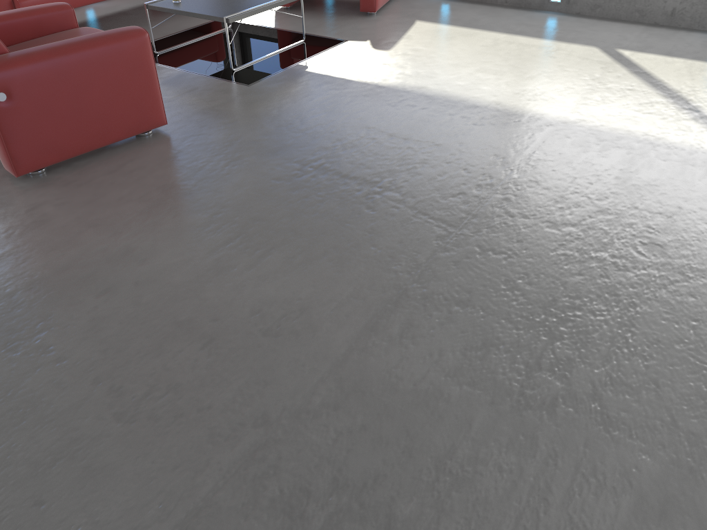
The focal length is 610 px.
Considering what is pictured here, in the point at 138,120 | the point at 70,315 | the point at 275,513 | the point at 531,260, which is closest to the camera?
the point at 275,513

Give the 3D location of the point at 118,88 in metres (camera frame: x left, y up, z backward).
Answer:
(1.44, 1.08, -3.76)

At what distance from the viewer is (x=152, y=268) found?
287 centimetres

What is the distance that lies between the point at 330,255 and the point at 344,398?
897 mm

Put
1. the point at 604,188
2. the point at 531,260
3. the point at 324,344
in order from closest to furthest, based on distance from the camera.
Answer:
the point at 324,344
the point at 531,260
the point at 604,188

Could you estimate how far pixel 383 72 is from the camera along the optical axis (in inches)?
198

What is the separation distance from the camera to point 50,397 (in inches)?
87.6

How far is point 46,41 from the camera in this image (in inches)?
162

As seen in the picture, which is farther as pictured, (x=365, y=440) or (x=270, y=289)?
(x=270, y=289)

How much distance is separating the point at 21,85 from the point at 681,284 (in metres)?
3.49

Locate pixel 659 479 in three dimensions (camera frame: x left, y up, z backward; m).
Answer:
(-0.95, -0.67, -1.91)

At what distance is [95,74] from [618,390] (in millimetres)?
3264

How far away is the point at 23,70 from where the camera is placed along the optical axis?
333 centimetres

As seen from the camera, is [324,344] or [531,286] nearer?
[324,344]

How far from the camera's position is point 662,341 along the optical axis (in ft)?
7.93

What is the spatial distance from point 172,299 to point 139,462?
0.85m

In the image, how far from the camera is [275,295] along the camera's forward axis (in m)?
2.69

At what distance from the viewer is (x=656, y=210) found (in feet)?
10.5

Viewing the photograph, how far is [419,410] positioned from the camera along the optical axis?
215 cm

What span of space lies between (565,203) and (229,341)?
194 cm

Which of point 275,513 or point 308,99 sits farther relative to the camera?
point 308,99

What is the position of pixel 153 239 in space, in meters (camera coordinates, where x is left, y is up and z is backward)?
(1.00, 0.13, -3.07)

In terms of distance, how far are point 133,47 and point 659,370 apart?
334 centimetres
